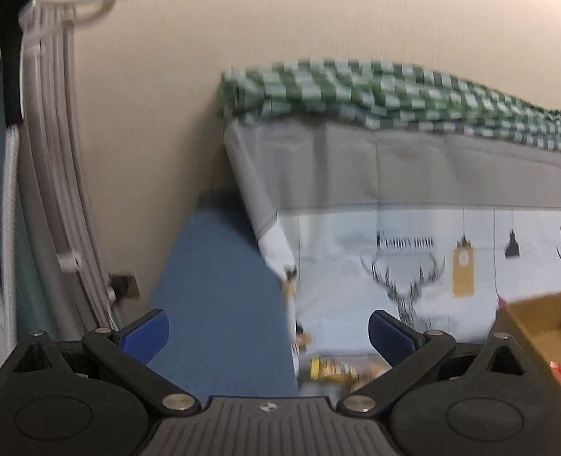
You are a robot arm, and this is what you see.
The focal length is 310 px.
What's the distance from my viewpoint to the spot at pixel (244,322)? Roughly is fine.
around 35 cm
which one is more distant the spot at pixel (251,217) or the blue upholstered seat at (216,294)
the spot at pixel (251,217)
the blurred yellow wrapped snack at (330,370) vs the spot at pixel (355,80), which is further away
the spot at pixel (355,80)
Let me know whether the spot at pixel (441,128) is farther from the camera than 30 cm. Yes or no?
yes
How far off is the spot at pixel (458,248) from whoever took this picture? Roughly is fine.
around 59 cm
